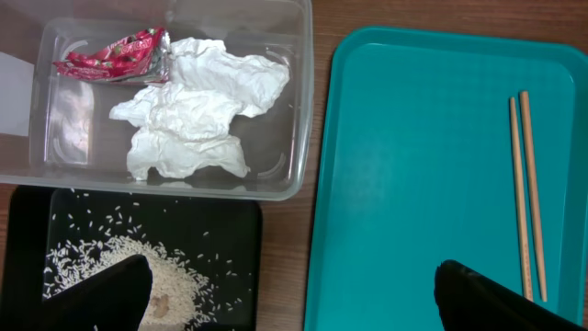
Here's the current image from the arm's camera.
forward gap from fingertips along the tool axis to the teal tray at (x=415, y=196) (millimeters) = 227
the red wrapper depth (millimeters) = 318
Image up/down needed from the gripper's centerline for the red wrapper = up
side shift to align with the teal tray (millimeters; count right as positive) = +141
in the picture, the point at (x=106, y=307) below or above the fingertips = below
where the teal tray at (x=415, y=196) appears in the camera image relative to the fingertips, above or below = above
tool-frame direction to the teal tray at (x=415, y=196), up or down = down
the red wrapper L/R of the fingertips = left
